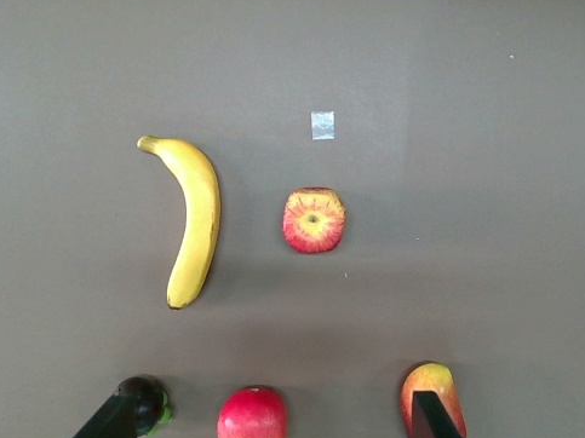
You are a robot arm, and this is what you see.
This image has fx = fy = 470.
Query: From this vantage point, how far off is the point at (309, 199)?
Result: 462 millimeters.
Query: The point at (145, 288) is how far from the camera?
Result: 538 millimeters.
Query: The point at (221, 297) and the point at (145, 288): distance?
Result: 86 millimeters.
